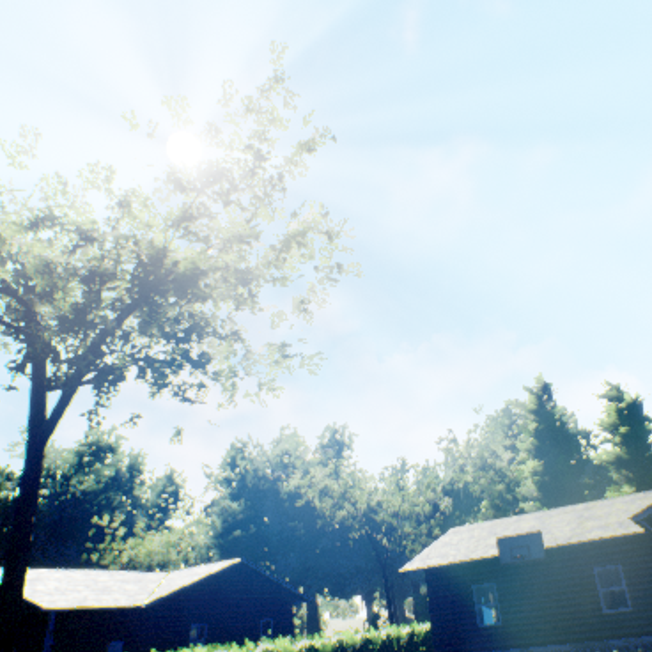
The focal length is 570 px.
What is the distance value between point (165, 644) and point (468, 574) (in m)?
14.7

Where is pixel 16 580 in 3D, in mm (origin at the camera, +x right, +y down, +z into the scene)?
(-7992, 6839, 16038)

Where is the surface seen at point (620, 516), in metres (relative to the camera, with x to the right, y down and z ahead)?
(11.97, 7.74, 20.88)

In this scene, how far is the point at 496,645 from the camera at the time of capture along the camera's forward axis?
20751mm

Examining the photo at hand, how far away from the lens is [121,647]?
27.6 meters

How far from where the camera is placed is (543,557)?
1965 cm

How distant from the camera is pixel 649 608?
18.2m

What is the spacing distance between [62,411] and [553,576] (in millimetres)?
18343

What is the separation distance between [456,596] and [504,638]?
251 centimetres

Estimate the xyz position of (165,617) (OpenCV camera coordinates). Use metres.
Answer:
(-7.29, 13.88, 27.33)

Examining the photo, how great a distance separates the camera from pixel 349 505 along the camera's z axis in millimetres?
68401

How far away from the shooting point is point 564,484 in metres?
51.2

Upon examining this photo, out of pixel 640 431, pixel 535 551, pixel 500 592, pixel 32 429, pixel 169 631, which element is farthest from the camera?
pixel 640 431

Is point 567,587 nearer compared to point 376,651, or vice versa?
point 567,587

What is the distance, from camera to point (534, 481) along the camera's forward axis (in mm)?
51318

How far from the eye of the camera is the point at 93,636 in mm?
28849

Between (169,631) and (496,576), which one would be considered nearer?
(496,576)

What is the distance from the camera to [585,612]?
19.3 m

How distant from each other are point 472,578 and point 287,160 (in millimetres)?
18232

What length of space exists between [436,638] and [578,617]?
5962 mm

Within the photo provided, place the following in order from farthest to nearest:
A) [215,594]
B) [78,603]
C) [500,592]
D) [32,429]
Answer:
[215,594] → [78,603] → [500,592] → [32,429]

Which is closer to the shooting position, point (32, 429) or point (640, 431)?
point (32, 429)

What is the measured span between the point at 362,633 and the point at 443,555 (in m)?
10.00
